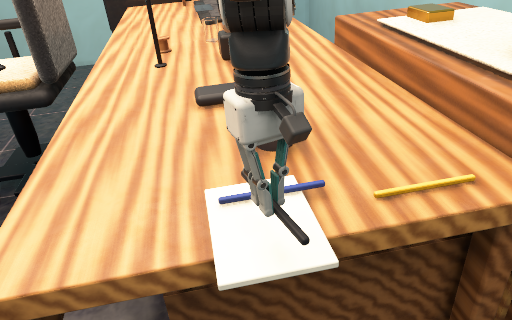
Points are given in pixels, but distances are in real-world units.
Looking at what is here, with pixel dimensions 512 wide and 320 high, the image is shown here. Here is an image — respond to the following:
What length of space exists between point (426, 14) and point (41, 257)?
1152 mm

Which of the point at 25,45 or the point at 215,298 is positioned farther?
the point at 25,45

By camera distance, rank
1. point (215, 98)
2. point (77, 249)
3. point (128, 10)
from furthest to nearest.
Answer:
point (128, 10) > point (215, 98) > point (77, 249)

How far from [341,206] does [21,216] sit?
53.7 centimetres

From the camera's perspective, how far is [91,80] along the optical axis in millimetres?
1301

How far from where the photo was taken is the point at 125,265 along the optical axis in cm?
54.9

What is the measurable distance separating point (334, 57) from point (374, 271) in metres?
0.802

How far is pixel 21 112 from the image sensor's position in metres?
1.977

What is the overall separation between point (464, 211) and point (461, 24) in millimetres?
745

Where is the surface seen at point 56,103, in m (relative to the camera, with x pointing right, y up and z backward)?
(-1.681, 0.476, -3.311)

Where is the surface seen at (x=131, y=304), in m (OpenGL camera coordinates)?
(-0.453, -0.526, -1.429)

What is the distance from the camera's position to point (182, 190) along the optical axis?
27.60 inches

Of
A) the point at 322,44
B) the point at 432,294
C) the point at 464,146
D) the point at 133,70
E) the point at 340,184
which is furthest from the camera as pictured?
the point at 322,44

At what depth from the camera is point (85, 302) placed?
542 millimetres

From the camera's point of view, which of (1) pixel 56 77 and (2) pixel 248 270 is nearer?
(2) pixel 248 270

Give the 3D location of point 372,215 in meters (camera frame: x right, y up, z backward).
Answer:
(0.179, -0.085, -0.605)

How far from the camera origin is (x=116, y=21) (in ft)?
8.823

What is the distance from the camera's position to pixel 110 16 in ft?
8.750

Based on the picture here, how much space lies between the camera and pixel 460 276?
821 mm

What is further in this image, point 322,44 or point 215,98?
point 322,44

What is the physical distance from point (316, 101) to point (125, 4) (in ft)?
7.008

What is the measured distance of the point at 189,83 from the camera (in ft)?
3.951

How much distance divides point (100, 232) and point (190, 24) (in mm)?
1602
